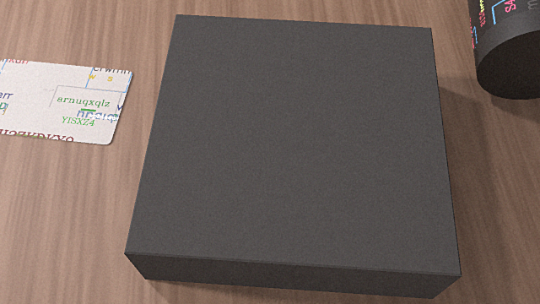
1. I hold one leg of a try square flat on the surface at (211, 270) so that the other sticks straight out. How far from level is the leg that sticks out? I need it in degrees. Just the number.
0
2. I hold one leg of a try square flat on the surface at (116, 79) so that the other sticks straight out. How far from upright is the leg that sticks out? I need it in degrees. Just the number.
0
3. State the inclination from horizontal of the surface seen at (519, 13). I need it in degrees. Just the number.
36
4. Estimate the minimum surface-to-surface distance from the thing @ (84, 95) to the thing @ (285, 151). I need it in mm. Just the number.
32
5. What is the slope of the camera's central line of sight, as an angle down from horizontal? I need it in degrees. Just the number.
61
